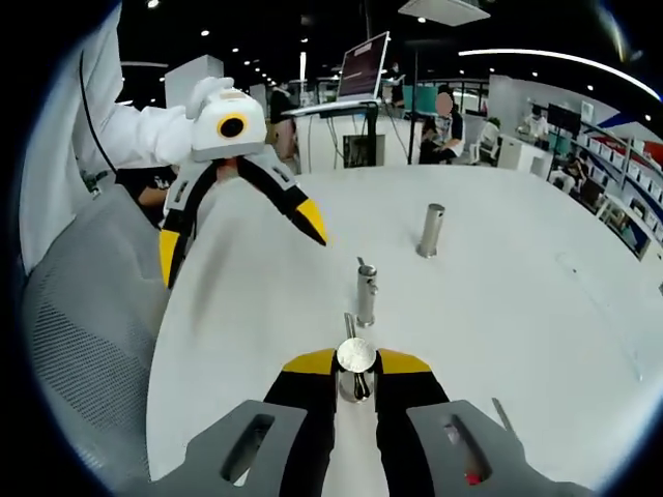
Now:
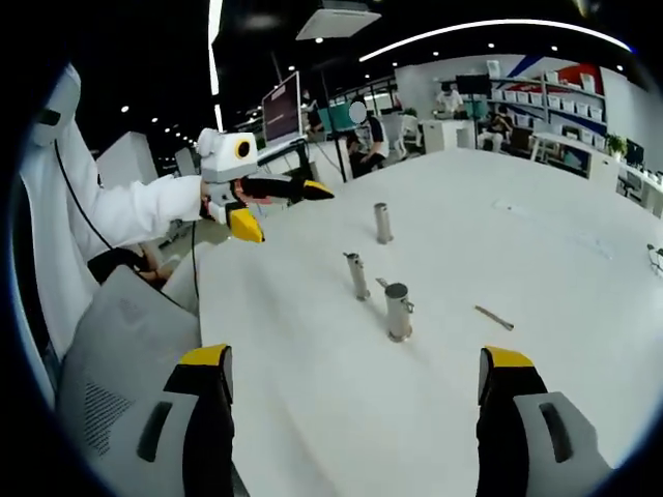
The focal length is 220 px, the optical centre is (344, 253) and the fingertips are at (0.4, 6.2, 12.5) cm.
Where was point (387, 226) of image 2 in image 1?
[436, 236]
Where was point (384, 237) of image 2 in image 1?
[427, 249]
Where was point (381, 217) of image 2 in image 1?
[433, 223]
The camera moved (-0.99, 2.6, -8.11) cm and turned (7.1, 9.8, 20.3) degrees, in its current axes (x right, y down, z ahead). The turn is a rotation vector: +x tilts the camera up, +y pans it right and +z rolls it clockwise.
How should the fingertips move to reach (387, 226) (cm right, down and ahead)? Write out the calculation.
Same point in image 1: (436, 236)
Lens distortion: small
Without the rotation = (436, 236) rotated by (-7.1, -9.8, -20.3) degrees = (388, 240)
Disparity in y = 240 − 226 = 14 px
Pixels from centre = 240 − 253 = -13 px
Depth = (focal length × move down − pixels from centre × move ahead) / disparity = (220 × 2.6 − (-13) × (-8.11)) / 14 = (572 − 105.43) / 14 = 466.57 / 14 = 33.3 cm
Right of the camera ≈ 6.7 cm
Down from the camera ≈ -4.2 cm
From the fingertips = (right, down, depth) − fingertips = (6.7, -4.2, 33.3) − (0.4, 6.2, 12.5) = (6.3, -10.4, 20.8) cm
Between the fingers? no
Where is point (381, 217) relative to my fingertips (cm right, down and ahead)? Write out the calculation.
Same point in image 1: (433, 223)
Lens distortion: too large to triangulate
Estimated depth ≈ 32.9 cm
Right of the camera = (x − centre x) × depth / focal length = (381 − 344) × 32.9 / 220 = 5.5 cm
Down from the camera = (y − centre y) × depth / focal length = (217 − 253) × 32.9 / 220 = -5.4 cm
From the fingertips = (right, down, depth) − fingertips = (5.5, -5.4, 32.9) − (0.4, 6.2, 12.5) = (5.1, -11.6, 20.4) cm
Between the fingers? no
